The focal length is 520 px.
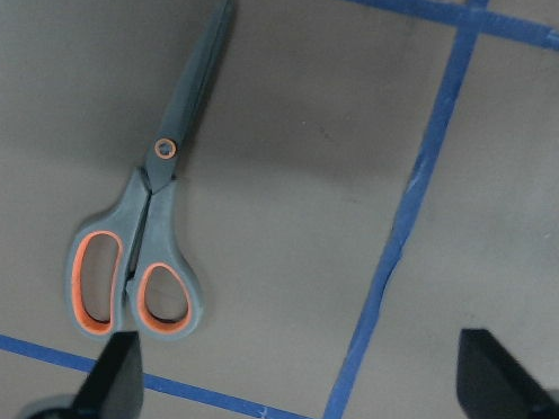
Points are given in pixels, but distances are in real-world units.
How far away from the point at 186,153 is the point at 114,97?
4.5 cm

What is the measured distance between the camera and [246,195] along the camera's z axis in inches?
10.40

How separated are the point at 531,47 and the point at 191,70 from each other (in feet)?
0.52

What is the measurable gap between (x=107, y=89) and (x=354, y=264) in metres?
0.15

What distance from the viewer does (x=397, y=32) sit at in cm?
24.4

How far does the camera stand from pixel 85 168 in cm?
26.6

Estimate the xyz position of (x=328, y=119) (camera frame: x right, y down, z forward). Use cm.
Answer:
(2.4, -4.4, 25.4)

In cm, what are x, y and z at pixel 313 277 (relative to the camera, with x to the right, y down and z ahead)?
(1.8, 3.6, 27.3)

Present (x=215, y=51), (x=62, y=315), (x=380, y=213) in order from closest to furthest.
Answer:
(x=215, y=51) < (x=380, y=213) < (x=62, y=315)

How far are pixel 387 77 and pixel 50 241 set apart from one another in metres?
0.19

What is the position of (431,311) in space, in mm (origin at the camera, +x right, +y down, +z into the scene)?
(79, 53, 275)

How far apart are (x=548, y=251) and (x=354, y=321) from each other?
102mm

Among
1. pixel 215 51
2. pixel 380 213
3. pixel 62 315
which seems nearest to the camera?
pixel 215 51

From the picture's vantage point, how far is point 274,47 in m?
0.25

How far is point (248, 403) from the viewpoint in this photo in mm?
292

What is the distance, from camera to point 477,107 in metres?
0.25

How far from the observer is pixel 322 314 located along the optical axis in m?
0.28

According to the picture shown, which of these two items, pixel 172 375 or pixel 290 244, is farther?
pixel 172 375

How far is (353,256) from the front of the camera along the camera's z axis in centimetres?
27.0

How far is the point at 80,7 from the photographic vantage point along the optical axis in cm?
24.8

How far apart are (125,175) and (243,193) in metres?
0.06

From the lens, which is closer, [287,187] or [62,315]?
[287,187]

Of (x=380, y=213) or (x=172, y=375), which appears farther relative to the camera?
(x=172, y=375)
